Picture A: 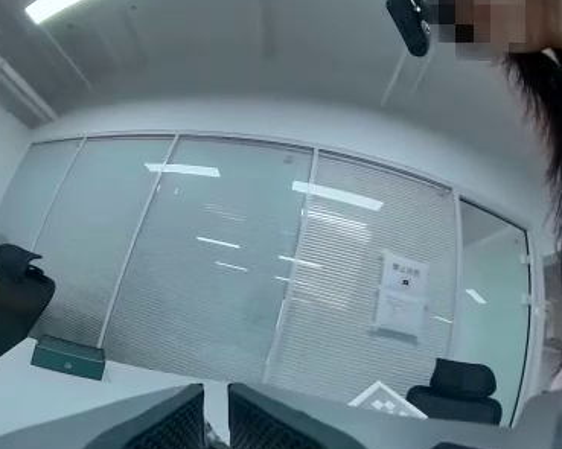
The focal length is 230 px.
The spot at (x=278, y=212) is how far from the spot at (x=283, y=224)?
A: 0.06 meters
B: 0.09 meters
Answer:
B
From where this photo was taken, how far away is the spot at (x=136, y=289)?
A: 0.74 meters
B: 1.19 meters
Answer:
B
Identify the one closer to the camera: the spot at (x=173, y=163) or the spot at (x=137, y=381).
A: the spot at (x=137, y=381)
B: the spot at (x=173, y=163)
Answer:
A
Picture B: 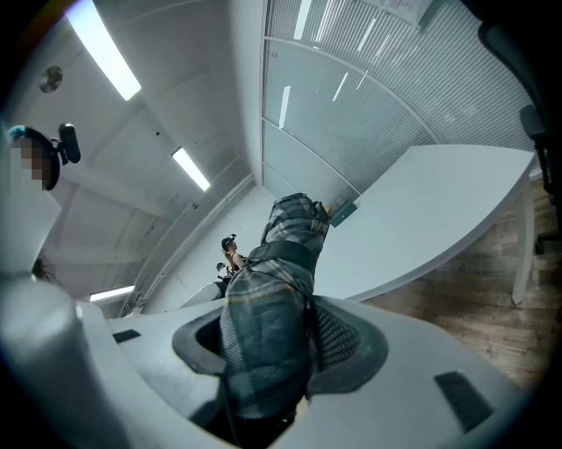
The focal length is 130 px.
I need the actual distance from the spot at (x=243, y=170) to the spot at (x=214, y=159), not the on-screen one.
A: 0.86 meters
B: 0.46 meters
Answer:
A
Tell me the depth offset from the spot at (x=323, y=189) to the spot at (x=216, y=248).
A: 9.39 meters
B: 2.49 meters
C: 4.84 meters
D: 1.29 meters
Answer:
D
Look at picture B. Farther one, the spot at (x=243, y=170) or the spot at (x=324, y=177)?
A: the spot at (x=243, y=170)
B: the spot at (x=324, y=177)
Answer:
A
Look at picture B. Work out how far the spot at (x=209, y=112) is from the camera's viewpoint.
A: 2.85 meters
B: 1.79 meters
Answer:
B
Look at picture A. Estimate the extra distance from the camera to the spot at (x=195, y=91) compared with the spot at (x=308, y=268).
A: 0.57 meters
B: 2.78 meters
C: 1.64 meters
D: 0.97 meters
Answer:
A
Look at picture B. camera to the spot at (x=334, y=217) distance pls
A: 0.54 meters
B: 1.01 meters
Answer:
B
